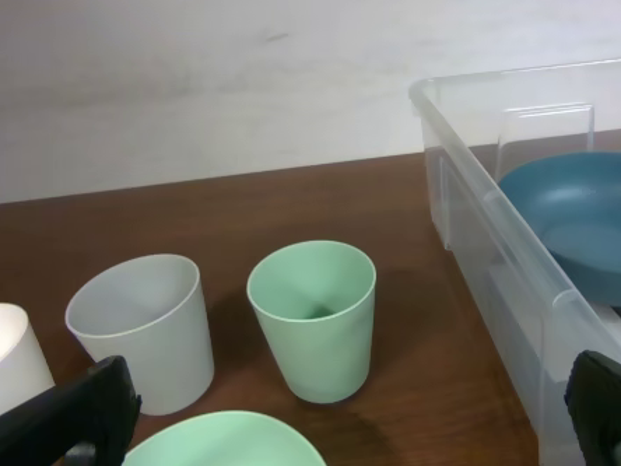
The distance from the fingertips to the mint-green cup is 223 millimetres.
